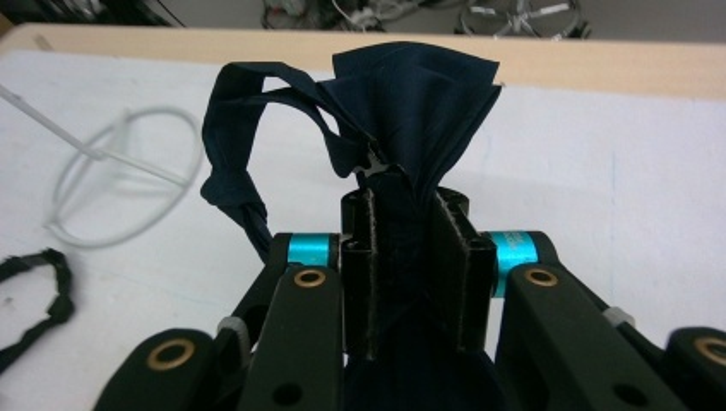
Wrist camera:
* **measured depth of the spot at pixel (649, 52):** 11.0 inches
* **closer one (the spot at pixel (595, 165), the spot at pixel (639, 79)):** the spot at pixel (595, 165)
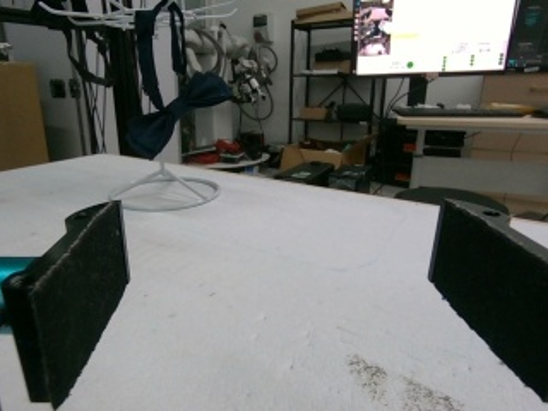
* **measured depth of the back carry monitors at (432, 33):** 62.7 inches
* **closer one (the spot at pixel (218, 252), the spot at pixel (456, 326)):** the spot at pixel (456, 326)
